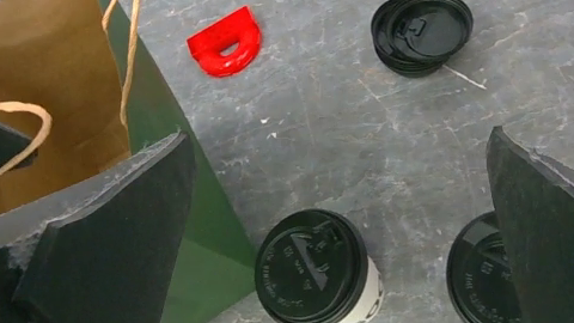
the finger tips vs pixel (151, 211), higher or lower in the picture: higher
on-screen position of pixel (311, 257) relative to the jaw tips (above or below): below
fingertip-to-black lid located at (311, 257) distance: 10 inches
